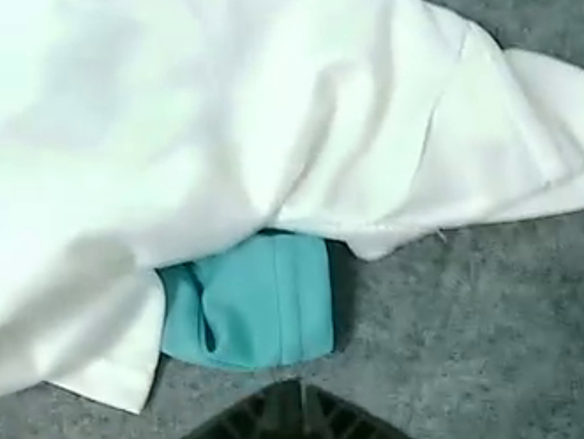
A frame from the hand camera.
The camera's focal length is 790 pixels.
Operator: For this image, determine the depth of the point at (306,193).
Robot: 10.4 inches
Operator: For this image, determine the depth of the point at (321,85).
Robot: 10.4 inches
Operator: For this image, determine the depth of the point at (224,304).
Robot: 10.6 inches
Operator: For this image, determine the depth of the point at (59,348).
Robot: 10.5 inches
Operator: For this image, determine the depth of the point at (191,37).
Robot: 10.6 inches
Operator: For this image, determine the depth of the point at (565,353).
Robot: 10.0 inches
